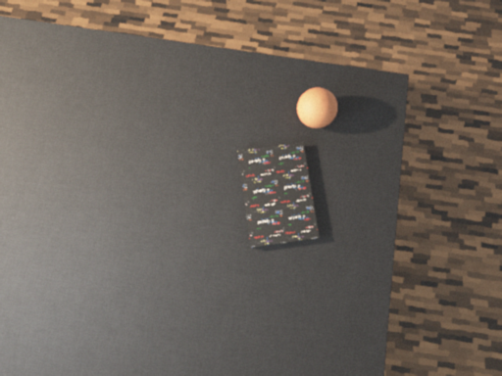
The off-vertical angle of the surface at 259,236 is 90°.
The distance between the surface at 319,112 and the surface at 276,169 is 5 inches.
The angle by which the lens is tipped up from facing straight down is 10°.
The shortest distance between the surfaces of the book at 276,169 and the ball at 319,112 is 1 inch.
